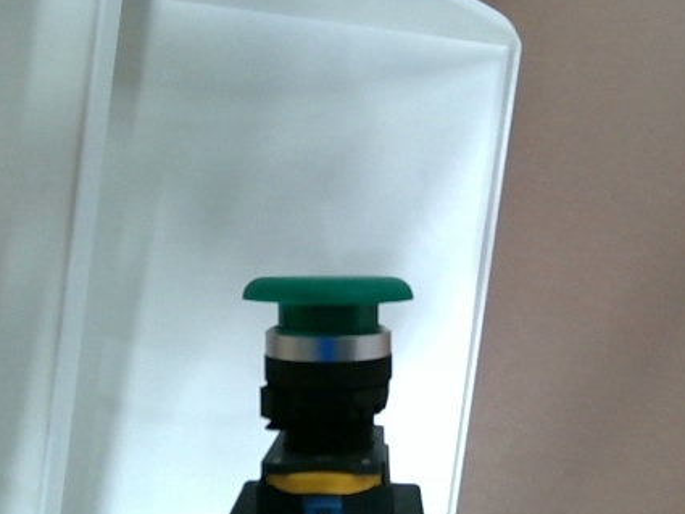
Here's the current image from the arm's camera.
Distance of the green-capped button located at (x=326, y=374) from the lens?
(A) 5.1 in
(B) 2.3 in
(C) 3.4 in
A
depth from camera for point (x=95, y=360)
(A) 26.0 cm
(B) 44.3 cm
A
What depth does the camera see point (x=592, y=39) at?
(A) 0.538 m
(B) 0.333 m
B
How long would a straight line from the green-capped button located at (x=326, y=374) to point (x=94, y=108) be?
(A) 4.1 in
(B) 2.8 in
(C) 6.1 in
C
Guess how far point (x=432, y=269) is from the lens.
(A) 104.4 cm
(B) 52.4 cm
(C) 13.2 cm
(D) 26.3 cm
D
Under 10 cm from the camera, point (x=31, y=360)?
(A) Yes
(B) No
B
